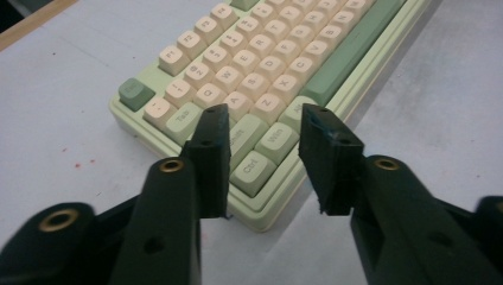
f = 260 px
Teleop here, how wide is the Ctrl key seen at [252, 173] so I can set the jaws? Roughly 0.7 in.
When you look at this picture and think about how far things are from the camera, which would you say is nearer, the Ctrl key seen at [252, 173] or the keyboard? I'd say the Ctrl key.
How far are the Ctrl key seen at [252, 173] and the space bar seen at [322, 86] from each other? 2.8 in or so.
